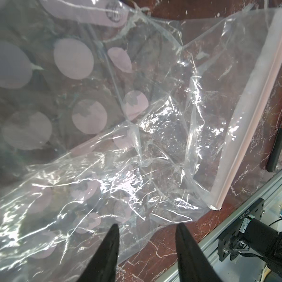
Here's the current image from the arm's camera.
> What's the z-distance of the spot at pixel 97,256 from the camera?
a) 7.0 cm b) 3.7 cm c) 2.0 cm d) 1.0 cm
a)
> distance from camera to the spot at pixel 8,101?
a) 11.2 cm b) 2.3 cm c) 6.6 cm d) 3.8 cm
a)
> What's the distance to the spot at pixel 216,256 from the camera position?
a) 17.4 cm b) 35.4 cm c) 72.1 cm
b)
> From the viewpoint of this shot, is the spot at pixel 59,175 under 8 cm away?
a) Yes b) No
b)
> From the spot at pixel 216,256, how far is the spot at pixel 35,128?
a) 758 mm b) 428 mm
b)
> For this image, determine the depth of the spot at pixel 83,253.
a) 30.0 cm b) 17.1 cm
b)
